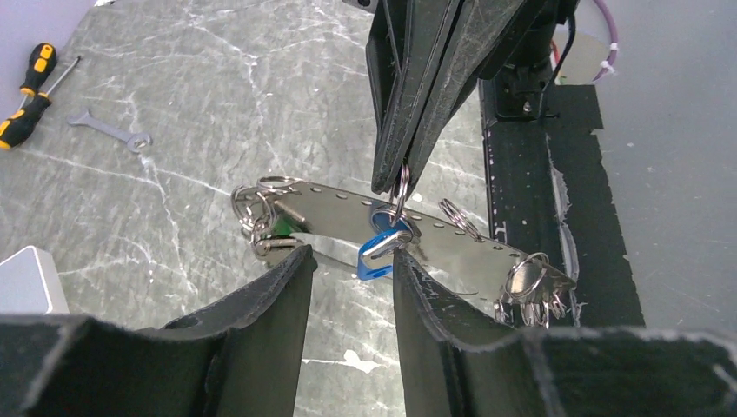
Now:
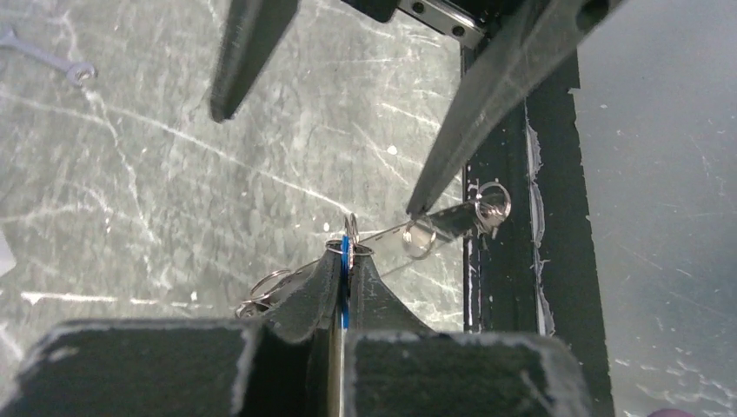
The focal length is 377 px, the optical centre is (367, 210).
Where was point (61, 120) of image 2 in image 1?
[119, 183]
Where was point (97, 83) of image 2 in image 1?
[151, 150]
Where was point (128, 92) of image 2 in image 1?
[176, 156]
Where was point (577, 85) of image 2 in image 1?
[600, 126]
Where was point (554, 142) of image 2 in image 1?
[581, 182]
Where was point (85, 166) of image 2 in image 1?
[136, 222]
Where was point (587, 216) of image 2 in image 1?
[625, 256]
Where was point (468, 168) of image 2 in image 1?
[493, 211]
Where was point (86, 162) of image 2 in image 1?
[137, 219]
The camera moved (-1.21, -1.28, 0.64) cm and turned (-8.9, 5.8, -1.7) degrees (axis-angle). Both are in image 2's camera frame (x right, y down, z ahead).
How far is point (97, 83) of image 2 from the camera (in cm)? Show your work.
Same point in image 1: (151, 150)
Lens distortion: small
Without the rotation = (151, 150) rotated by (8.9, -5.8, 1.7) degrees = (89, 74)
Shift in y = 74 - 83 = -9 px, too small to triangulate
Depth by eye ~ 44.6 cm
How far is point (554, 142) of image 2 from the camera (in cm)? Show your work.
Same point in image 1: (581, 182)
Lens distortion: small
Without the rotation = (581, 182) rotated by (8.9, -5.8, 1.7) degrees = (539, 131)
Shift in x = 539 - 554 = -15 px
Pixels from centre = 539 - 367 = 172 px
Depth = (focal length * move right - pixels from centre * move ahead) / shift = (377 * (-1.21) - 172 * 0.64) / (-15) = (-456.17 - 110.08) / (-15) = -566.25 / (-15) = 37.8 cm
